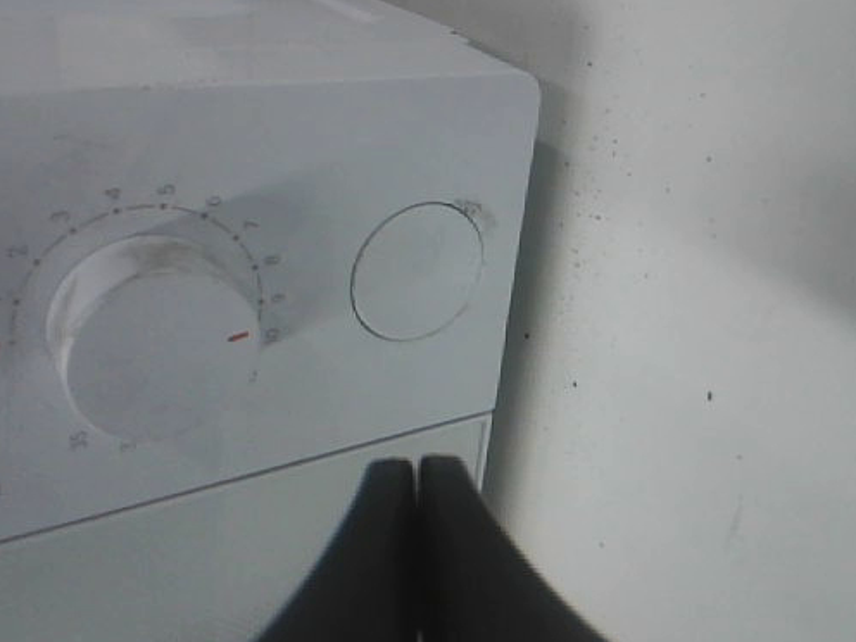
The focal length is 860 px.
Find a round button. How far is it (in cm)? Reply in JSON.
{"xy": [416, 271], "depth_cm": 19.8}
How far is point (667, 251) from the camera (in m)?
0.194
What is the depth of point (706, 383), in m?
0.187
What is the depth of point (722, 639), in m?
0.190
